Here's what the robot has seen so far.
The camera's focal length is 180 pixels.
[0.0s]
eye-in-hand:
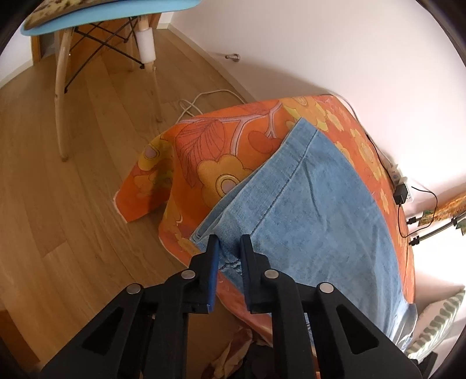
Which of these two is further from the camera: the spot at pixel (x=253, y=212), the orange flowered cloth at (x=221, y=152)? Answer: the orange flowered cloth at (x=221, y=152)
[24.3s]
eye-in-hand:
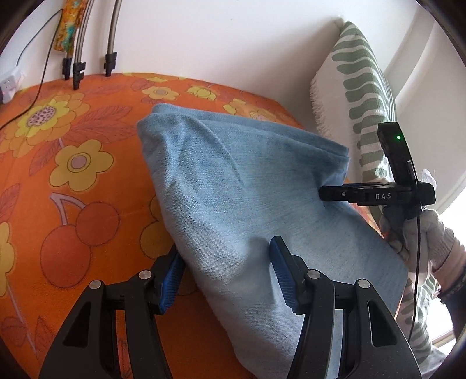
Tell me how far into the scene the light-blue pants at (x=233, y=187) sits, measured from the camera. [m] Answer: about 0.120 metres
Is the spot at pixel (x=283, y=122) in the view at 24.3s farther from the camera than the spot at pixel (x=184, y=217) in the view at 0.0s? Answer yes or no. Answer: yes
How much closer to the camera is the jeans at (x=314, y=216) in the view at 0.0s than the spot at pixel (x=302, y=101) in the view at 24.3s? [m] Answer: 0.375 metres
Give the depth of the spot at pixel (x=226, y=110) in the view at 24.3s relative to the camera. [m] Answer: about 0.297 metres
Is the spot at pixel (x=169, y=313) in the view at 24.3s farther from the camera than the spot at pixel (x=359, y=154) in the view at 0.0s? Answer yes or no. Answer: no
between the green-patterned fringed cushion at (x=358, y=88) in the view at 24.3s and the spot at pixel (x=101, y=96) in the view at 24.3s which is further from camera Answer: the green-patterned fringed cushion at (x=358, y=88) in the view at 24.3s
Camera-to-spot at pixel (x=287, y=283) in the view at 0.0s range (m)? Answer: about 0.067 metres
